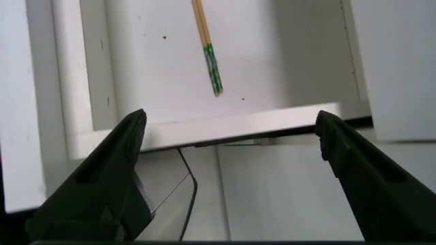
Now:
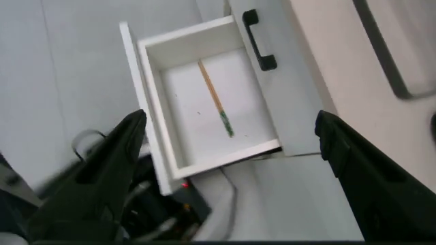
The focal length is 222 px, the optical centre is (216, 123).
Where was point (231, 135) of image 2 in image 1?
[217, 92]
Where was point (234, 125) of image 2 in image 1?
[225, 75]
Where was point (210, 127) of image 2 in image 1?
[181, 68]
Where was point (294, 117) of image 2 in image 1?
out of view
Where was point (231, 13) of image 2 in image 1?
out of view
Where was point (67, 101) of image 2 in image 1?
out of view
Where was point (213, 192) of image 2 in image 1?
[156, 187]
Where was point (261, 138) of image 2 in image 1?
[267, 108]
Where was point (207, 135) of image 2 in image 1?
[173, 81]
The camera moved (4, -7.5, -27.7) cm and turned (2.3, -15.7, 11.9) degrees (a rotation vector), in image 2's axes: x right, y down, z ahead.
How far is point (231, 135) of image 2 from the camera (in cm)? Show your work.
In image 1: (217, 92)
Lens distortion: small
Without the rotation = (217, 92) rotated by (-2.3, 15.7, -11.9) degrees = (273, 94)
Shift in x = 273 - 231 = 42 px
Pixels from centre = 273 - 216 = 57 px
Depth = (focal length * move right - pixels from centre * move ahead) / shift = (222 * 4 - 57 * (-27.7)) / 42 = (888 - (-1578.9)) / 42 = 2466.9 / 42 = 58.7 cm
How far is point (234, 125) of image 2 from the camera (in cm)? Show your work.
In image 1: (225, 75)
Lens distortion: small
Without the rotation = (225, 75) rotated by (-2.3, 15.7, -11.9) degrees = (278, 75)
Shift in y = 75 - 125 = -50 px
Pixels from centre = 75 - 123 = -48 px
Depth = (focal length * move down - pixels from centre * move ahead) / shift = (222 * (-7.5) - (-48) * (-27.7)) / (-50) = (-1665 - 1329.6) / (-50) = -2994.6 / (-50) = 59.9 cm
